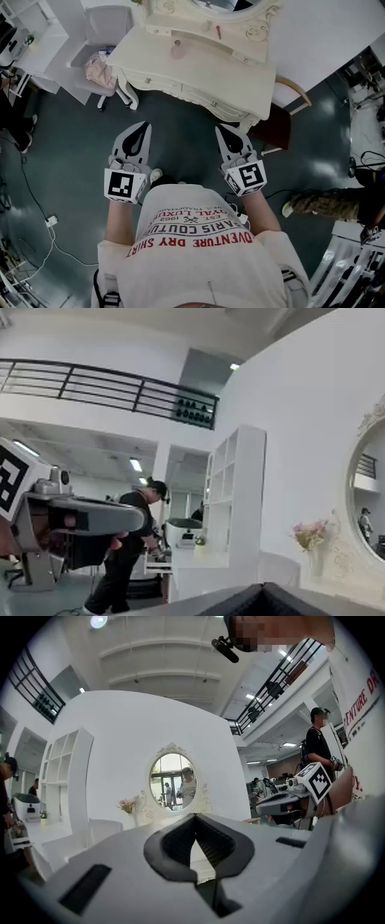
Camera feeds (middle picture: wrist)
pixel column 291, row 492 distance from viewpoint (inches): 42.2
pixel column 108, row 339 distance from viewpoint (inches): 163.5
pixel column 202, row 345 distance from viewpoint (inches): 169.4
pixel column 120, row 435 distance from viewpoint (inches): 142.7
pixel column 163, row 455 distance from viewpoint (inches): 139.0
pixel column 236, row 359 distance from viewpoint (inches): 171.2
